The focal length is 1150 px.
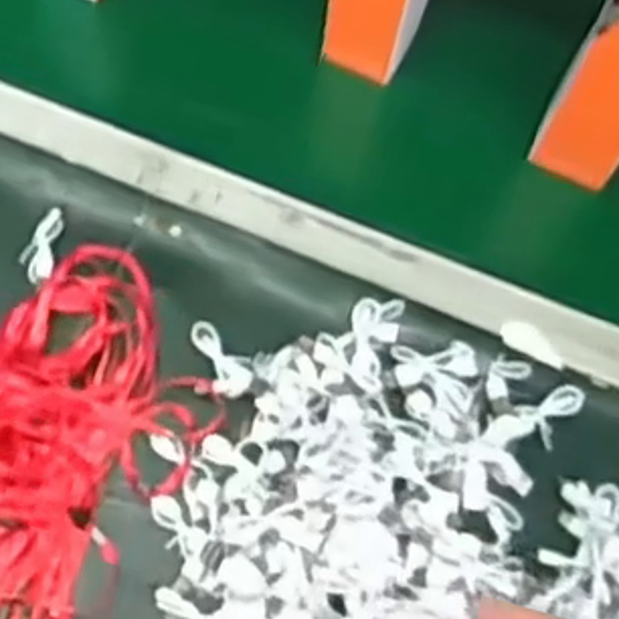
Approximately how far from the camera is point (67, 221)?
826 mm

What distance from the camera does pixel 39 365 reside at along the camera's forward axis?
78.3 centimetres

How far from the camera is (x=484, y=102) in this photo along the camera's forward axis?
1137 millimetres

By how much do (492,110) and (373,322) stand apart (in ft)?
1.351

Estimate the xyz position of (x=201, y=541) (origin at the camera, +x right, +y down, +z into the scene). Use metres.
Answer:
(-0.070, 0.144, 0.750)

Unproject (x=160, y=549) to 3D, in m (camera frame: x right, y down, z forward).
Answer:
(-0.096, 0.151, 0.755)

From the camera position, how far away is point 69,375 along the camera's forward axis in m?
0.785

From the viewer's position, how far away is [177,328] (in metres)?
0.803

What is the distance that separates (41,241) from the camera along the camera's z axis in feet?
2.681

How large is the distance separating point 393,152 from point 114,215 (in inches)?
17.86

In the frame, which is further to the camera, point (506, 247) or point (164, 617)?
point (506, 247)

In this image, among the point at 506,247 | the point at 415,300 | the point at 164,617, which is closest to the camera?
the point at 164,617

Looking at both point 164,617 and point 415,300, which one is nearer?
point 164,617

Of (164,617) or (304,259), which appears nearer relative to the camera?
(164,617)

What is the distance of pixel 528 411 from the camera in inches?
31.84

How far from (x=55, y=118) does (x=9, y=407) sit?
0.748 feet

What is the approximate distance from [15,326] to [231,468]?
17.7 centimetres

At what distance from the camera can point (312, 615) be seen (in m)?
0.721

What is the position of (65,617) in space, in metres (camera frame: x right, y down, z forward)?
(-0.154, 0.192, 0.742)

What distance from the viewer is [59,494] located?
0.754 meters

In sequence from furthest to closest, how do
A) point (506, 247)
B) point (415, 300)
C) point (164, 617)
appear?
point (506, 247), point (415, 300), point (164, 617)

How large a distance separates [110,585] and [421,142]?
2.005 ft

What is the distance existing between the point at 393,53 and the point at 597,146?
0.527ft
